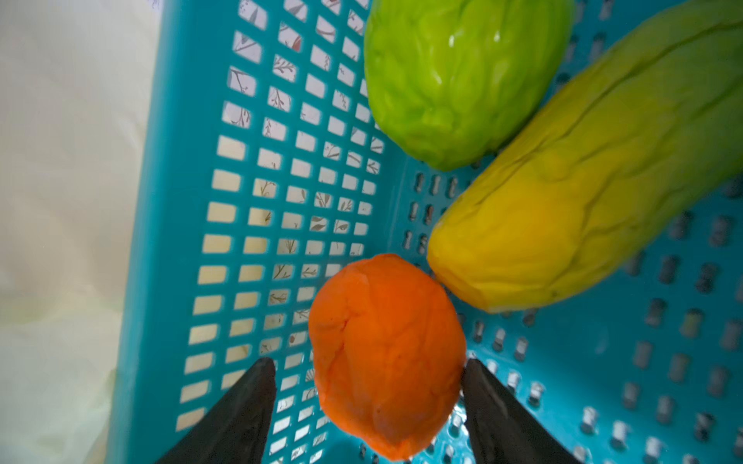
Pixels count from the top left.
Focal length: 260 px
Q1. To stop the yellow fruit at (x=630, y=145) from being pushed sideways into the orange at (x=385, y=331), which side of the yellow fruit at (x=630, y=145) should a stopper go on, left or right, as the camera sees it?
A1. left

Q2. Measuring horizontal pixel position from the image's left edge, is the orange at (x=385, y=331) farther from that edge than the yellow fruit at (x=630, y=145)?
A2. no

